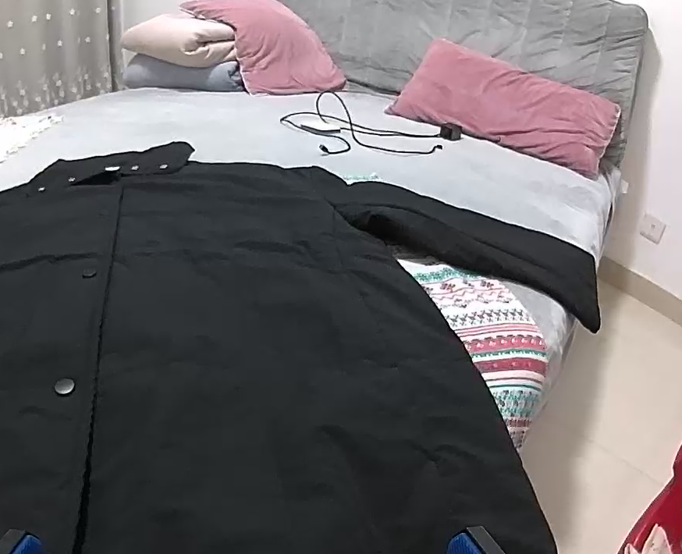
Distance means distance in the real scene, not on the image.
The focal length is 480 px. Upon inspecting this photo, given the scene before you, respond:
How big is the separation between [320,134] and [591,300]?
69.1 centimetres

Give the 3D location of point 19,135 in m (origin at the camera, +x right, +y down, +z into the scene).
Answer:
(-0.789, -0.422, 1.011)

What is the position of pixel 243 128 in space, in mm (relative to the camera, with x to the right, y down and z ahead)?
(-207, -349, 1058)

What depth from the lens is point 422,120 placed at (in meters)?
1.427

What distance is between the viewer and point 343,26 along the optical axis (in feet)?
5.821

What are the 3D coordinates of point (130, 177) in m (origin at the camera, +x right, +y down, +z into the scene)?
(-0.280, -0.150, 0.613)

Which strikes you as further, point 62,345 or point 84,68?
point 84,68

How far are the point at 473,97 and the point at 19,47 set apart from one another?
2.141 metres

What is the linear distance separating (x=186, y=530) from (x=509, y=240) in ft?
1.787

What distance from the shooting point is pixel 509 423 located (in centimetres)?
35.7

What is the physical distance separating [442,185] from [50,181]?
62.7 cm

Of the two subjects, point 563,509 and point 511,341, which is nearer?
point 511,341

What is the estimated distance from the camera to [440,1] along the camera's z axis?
1574mm

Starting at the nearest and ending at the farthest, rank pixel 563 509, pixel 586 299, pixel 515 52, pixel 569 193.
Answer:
pixel 586 299, pixel 563 509, pixel 569 193, pixel 515 52

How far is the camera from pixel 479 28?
1531 mm

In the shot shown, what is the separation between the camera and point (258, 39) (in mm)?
1605

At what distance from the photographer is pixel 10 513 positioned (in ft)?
0.463

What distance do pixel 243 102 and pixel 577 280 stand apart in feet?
3.794

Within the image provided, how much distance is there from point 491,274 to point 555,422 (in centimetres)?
62.7

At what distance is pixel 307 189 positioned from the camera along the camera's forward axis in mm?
625

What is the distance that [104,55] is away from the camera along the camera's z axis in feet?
7.715

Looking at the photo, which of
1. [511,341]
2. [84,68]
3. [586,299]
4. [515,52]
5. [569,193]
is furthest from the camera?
[84,68]
